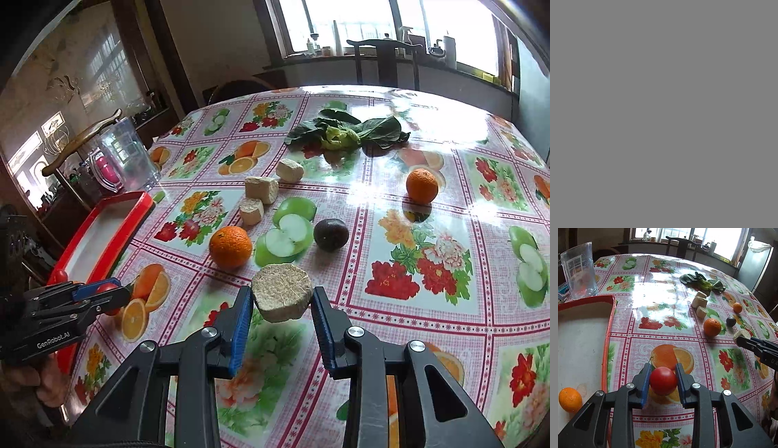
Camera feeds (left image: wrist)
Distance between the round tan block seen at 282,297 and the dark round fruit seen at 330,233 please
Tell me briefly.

Roughly 70 millimetres.

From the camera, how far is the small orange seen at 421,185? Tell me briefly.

162 millimetres from the camera.

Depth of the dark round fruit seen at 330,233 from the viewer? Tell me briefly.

Somewhere near 157 millimetres.

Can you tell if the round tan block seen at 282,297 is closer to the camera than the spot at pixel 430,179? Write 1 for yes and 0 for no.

1

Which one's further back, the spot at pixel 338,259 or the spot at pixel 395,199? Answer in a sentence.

The spot at pixel 395,199 is farther.

